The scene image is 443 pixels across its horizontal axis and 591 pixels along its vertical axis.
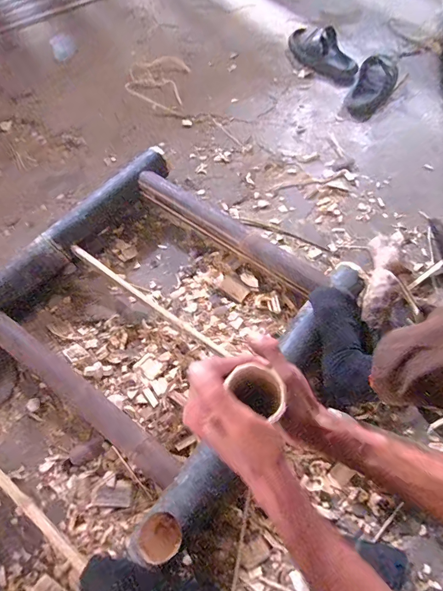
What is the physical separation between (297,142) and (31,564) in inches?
41.39

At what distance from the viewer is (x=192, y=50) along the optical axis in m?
1.163

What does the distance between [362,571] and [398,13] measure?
1549 mm

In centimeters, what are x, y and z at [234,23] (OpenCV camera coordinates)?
(4.4, -92.3, 126.2)

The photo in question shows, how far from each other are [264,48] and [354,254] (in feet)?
2.657

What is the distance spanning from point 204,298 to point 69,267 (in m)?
0.290

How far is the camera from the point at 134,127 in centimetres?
97.8

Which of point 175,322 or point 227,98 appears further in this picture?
point 227,98

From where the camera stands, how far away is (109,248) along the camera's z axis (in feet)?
2.583

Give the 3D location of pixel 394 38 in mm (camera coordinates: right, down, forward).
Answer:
(576, -854, 1243)

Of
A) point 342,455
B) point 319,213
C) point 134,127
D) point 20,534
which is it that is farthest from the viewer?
point 134,127

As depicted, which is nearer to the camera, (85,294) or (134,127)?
(85,294)

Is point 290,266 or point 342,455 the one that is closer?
point 342,455

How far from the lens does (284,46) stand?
3.776 ft

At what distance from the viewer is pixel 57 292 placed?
2.379 ft

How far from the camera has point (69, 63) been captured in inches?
42.87

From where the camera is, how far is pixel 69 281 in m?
0.741

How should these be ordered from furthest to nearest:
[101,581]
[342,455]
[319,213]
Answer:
[319,213]
[101,581]
[342,455]

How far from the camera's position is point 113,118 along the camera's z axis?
3.274ft

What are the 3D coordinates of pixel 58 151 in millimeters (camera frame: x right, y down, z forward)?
(-420, -369, 935)

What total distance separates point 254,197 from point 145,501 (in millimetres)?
679

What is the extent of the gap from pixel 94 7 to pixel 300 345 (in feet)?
4.271

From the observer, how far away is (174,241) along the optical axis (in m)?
0.800
